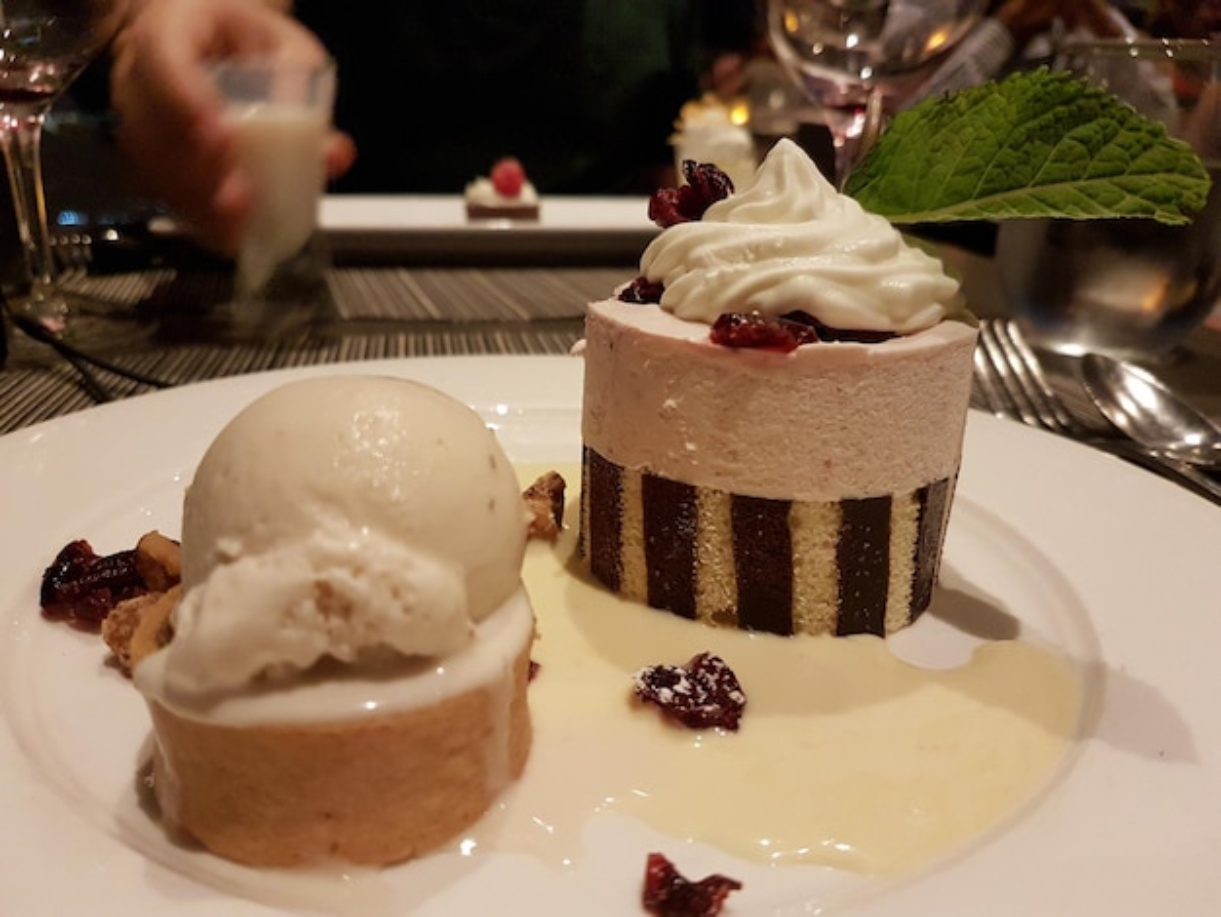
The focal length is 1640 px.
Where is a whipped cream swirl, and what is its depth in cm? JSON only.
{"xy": [800, 258], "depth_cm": 30.3}
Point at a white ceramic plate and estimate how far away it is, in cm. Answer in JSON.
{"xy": [480, 239], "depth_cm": 55.8}
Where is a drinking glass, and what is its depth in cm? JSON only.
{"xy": [279, 180], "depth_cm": 48.1}
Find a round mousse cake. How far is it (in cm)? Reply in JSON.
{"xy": [777, 418], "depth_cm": 30.6}
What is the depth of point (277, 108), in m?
0.474
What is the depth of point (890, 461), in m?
0.311
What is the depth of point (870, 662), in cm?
31.0
